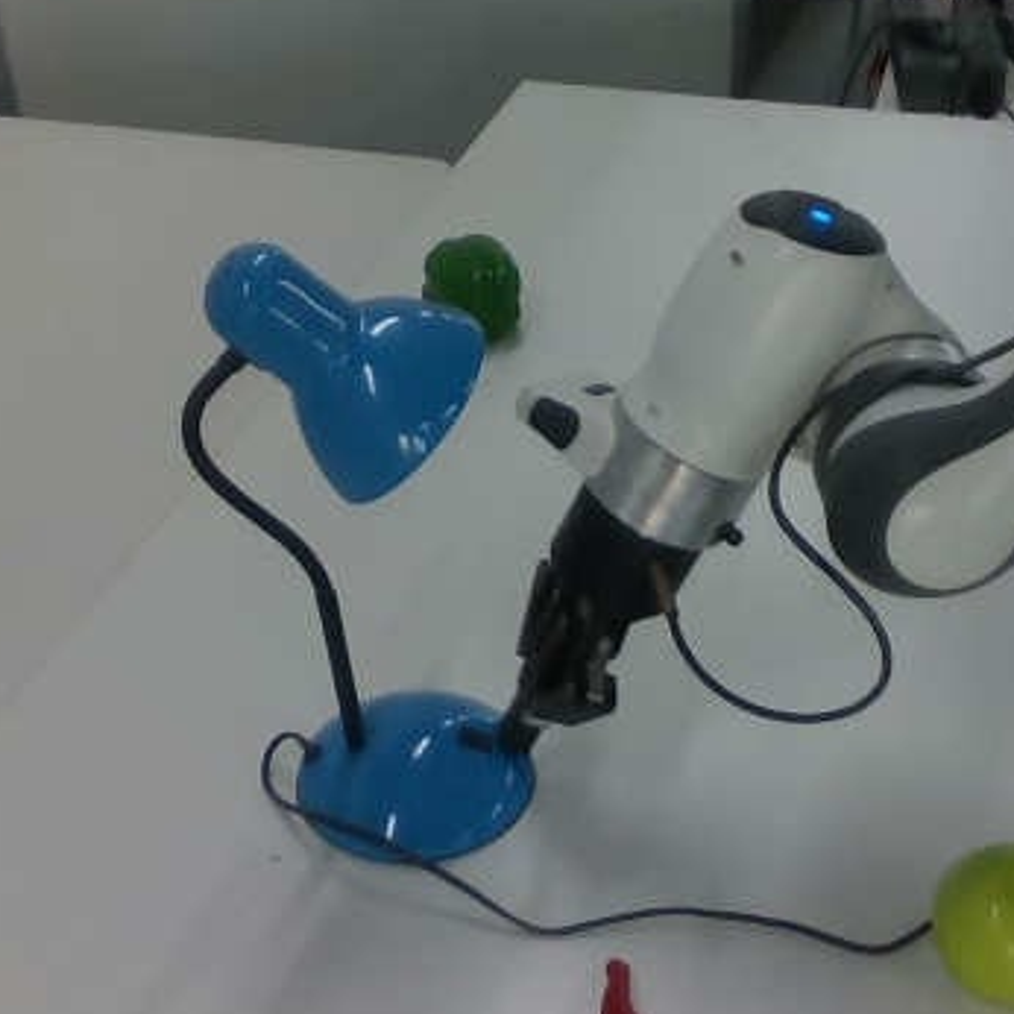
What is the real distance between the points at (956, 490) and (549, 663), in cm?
26.7
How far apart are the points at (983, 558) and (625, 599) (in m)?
0.195
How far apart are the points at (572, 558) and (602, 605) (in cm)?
2.9
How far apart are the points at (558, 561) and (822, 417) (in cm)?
16.1
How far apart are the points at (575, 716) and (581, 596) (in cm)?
7.0
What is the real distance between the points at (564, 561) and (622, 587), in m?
0.035
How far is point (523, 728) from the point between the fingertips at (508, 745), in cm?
2.9
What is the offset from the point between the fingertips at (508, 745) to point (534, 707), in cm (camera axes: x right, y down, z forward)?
1.5, -2.6, -5.4
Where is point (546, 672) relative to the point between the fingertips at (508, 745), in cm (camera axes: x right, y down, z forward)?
2.1, -4.6, -5.1
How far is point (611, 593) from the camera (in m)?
0.933
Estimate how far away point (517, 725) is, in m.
1.014
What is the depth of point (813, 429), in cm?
89.2
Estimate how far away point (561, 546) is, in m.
0.947
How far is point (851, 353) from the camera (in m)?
0.882
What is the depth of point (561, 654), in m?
0.972
